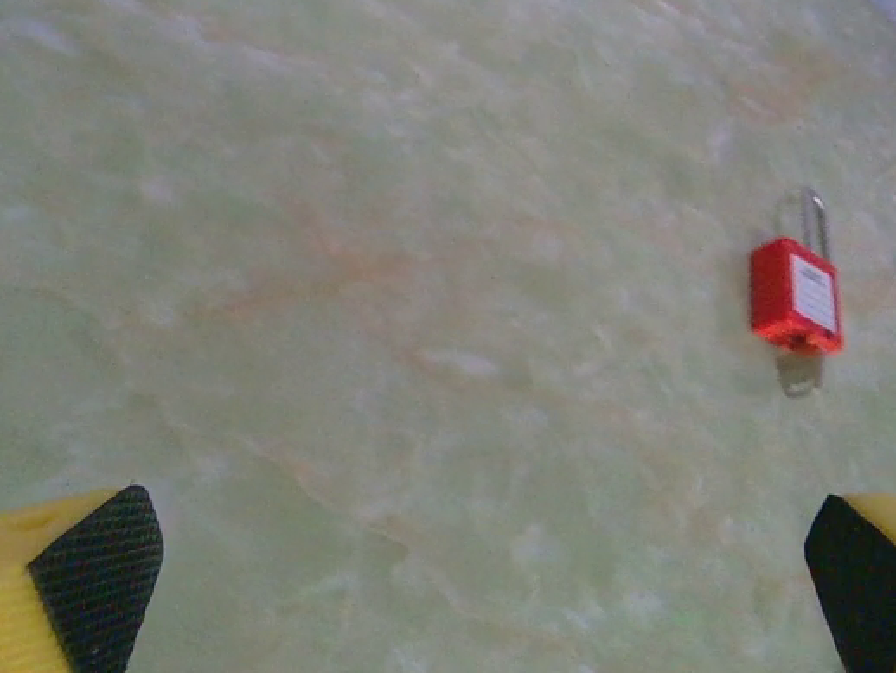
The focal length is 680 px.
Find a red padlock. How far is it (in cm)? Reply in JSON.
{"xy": [794, 279], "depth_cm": 30.7}
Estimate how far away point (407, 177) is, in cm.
24.4
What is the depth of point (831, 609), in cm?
8.9
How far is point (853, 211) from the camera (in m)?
0.40
